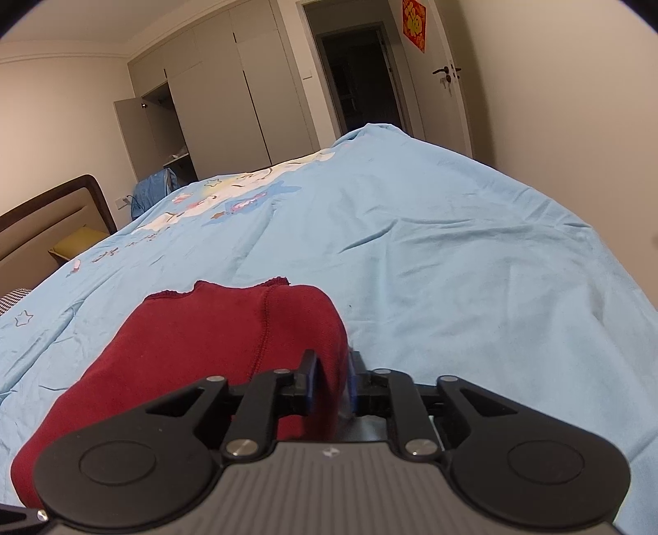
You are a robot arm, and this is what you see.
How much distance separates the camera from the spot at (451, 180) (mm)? That's 443 mm.
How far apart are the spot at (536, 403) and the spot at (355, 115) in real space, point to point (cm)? Roughly 436 cm.
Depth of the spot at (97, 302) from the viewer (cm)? Roughly 49 cm from the viewpoint.
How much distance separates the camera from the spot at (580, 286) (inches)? Around 7 in.
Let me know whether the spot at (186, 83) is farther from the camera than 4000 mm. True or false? false
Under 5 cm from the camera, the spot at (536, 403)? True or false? false
